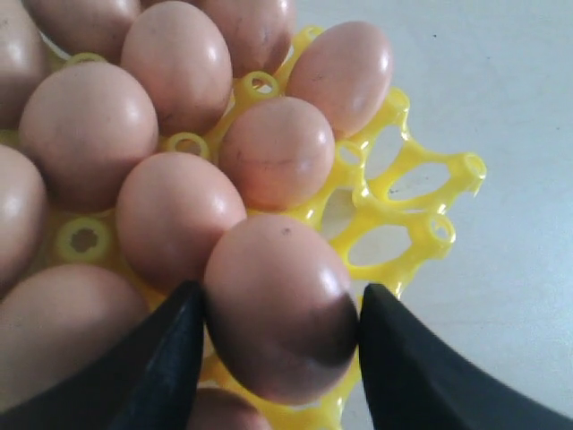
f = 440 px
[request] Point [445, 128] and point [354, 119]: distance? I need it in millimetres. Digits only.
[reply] 124
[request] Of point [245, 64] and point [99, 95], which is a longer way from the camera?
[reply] point [245, 64]
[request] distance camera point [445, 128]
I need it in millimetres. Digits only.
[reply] 281
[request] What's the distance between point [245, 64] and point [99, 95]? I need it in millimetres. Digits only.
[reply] 73
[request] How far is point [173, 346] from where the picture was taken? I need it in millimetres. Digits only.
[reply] 85
